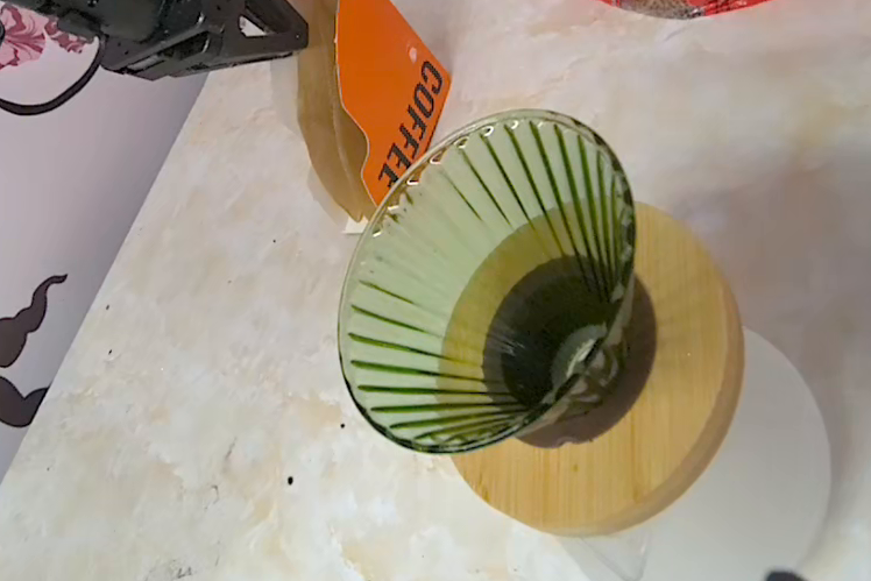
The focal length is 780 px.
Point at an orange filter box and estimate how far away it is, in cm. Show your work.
Position in the image: (374, 82)
Endpoints: (300, 120), (410, 27)
Span in the image = √((410 − 300)² + (120 − 27)²) = 144 px
Physical span ≈ 8.8 cm
Depth = focal length × physical span / span in the image = 780 × 8.8 / 144 = 47.7 cm
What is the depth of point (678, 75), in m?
0.393
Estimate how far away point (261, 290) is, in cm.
54.7
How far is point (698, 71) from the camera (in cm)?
38.6
